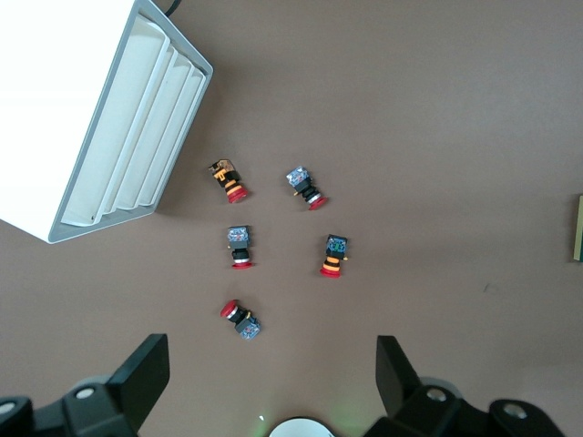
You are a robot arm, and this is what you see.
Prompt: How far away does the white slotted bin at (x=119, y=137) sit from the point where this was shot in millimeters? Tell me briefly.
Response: That's 449 millimetres.

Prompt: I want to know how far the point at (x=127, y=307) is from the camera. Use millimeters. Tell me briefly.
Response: About 704 millimetres.

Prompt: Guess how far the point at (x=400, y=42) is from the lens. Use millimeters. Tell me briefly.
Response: Close to 614 millimetres.

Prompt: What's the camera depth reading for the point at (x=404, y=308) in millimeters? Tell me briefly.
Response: Looks like 689 millimetres.

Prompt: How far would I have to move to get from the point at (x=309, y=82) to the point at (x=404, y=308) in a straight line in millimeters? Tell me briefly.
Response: That's roughly 462 millimetres.

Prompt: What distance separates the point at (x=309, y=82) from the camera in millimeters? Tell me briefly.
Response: I'd estimate 629 millimetres.

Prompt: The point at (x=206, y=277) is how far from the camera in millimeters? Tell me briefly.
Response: 690 millimetres.

